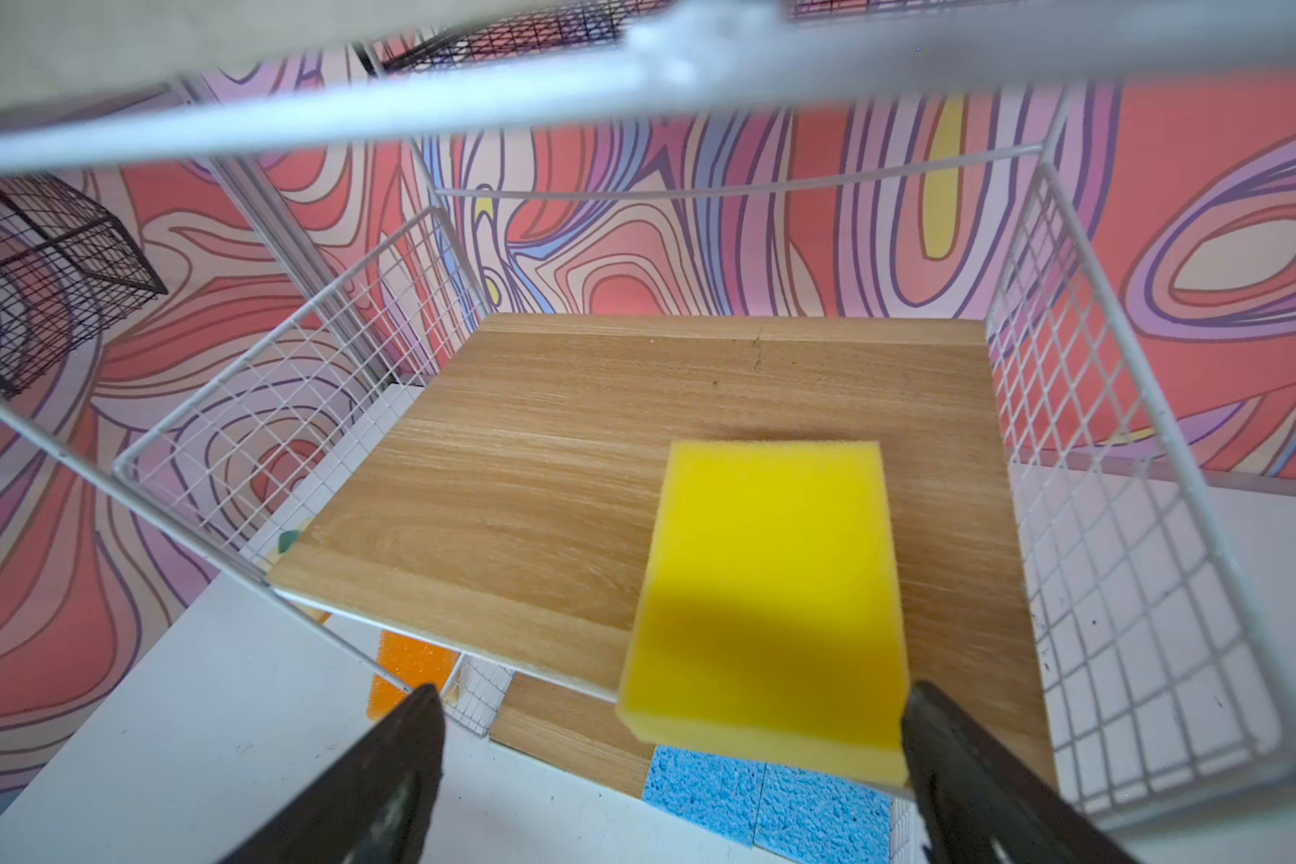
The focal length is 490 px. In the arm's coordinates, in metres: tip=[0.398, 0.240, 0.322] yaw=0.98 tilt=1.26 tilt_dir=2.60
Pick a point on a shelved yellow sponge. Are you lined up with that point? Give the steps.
Shelved yellow sponge: at (766, 593)
Spot straight below the gripper: (689, 769)
Offset right in the image ≈ 0.026 m
Offset up in the image ≈ 0.034 m
Image right, in the arm's axes = (cos(yaw), sin(yaw)) = (cos(0.98), sin(0.98)) = (0.557, 0.830)
Image up, in the arm's axes = (-sin(yaw), cos(yaw)) = (-0.830, 0.557)
Move = offset right · image right + offset up · image up = 0.026 · (0.557, 0.830) + 0.034 · (-0.830, 0.557) = (-0.014, 0.041) m
Target = tip + move = (0.398, 0.240) + (-0.014, 0.041) = (0.384, 0.281) m
Length of the move = √((-0.014)² + 0.041²) = 0.043 m
Lined up (within 0.02 m)? 0.043 ≥ 0.02, so no
